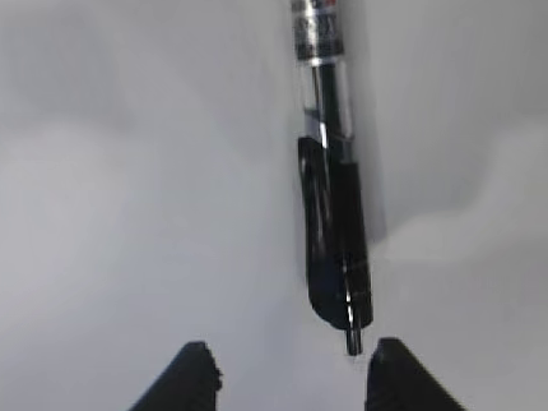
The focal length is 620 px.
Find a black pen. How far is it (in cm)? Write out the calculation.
Location: (338, 276)
Endpoints: (298, 152), (352, 148)
Size in pixels = sqrt((352 - 298)^2 + (152 - 148)^2) = 54 px
Actual size: about 1.3 cm
Distance from the camera = focal length * actual size / size in pixels = 620 * 1.3 / 54 = 14.9 cm
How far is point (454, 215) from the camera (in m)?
0.159
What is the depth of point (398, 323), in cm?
16.7
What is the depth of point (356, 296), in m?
0.155
